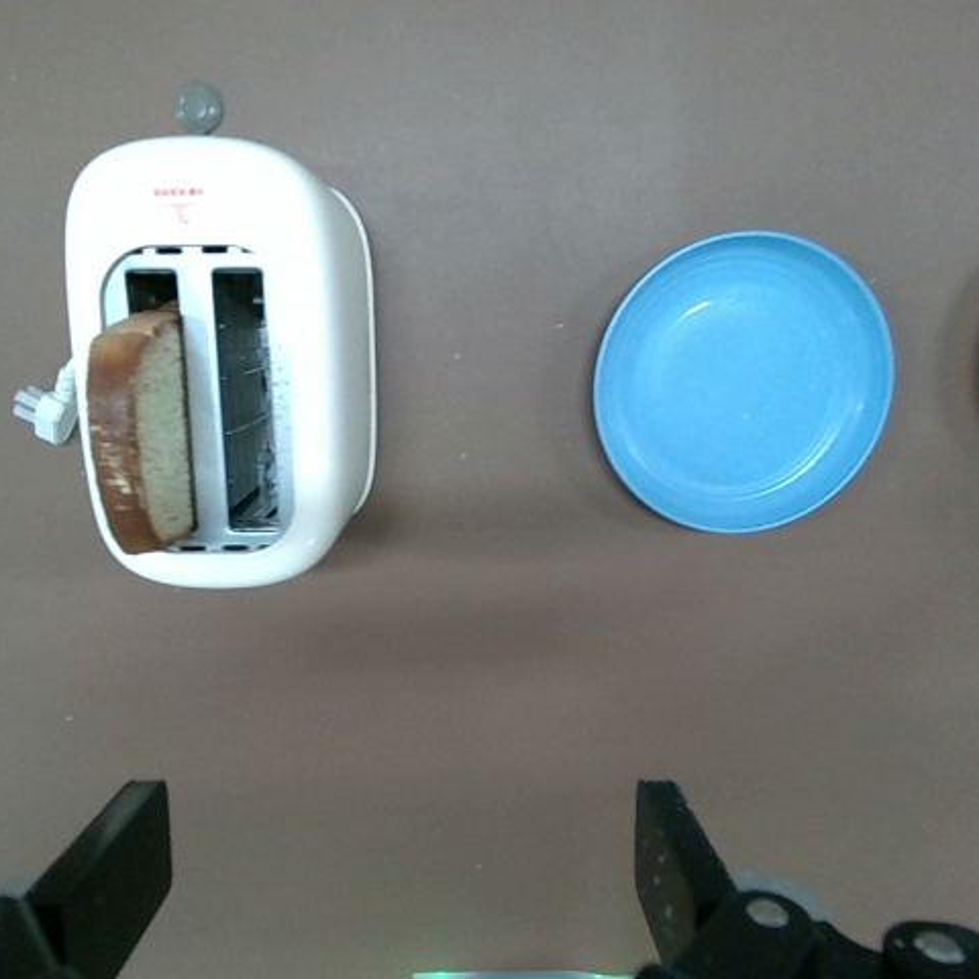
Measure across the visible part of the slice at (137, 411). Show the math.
Real span ≈ 10.5 cm
Edges: (130, 316), (148, 552)
Span in the image = √((148 − 130)² + (552 − 316)²) = 237 px
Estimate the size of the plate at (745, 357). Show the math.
Real span ≈ 19.8 cm
Edges: (743, 233), (743, 531)
Span in the image = 531 − 233 = 298 px
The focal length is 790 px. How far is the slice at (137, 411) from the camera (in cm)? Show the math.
Distance = focal length × real span ÷ span in the image = 790 × 10.5 ÷ 237 = 35.0 cm
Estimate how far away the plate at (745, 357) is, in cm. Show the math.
Distance = focal length × real span ÷ span in the image = 790 × 19.8 ÷ 298 = 52.5 cm
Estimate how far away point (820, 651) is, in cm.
58.6
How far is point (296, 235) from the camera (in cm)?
37.3
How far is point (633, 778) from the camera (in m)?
0.609
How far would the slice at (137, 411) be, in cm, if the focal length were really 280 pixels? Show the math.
Distance = focal length × real span ÷ span in the image = 280 × 10.5 ÷ 237 = 12.4 cm
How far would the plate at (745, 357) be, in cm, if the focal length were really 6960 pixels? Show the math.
Distance = focal length × real span ÷ span in the image = 6960 × 19.8 ÷ 298 = 462.4 cm
